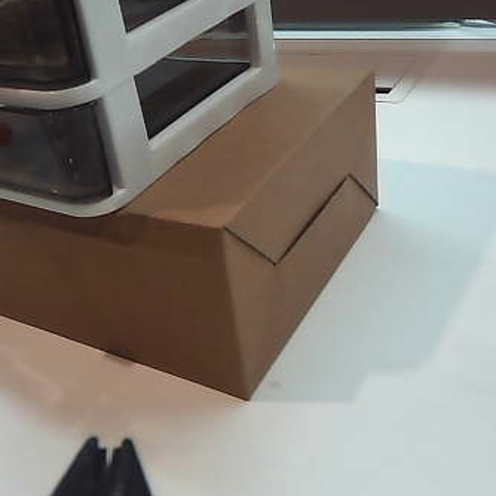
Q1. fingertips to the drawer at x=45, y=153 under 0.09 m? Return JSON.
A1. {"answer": false}

